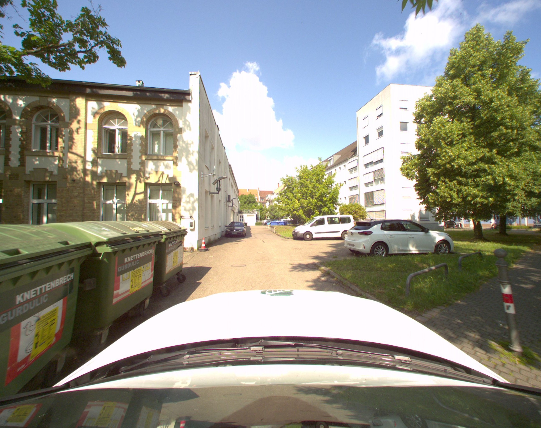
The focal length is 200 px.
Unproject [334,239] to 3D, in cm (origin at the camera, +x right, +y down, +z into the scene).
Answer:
(456, 197, 1533)

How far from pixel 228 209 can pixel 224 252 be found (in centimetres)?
1617

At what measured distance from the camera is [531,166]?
1086 cm

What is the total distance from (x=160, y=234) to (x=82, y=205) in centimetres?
990

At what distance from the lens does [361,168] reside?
34.4m

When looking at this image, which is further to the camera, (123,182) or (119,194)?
(119,194)

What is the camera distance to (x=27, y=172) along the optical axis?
9.75 meters

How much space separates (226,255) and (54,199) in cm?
1034

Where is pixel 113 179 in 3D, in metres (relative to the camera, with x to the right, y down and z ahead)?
(-8.04, -1.64, 10.14)

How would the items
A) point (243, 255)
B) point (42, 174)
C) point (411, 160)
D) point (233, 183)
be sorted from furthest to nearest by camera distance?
point (233, 183)
point (411, 160)
point (42, 174)
point (243, 255)

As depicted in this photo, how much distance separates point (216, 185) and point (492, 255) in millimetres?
15218

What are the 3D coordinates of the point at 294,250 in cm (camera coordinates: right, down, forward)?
(93, 173, 946)

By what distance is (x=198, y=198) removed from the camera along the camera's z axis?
1052 cm

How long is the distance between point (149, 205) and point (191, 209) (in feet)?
7.04

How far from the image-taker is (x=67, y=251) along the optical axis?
1.65 meters

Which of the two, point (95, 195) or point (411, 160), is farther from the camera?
point (411, 160)

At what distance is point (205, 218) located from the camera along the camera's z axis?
37.8 feet

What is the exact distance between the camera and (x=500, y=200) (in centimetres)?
1110

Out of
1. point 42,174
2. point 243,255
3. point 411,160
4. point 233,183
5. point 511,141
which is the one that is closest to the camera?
point 243,255

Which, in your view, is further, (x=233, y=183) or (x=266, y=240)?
(x=233, y=183)

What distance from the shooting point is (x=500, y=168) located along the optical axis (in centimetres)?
1059

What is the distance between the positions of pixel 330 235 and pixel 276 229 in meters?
9.80

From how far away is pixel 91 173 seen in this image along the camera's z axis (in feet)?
32.8
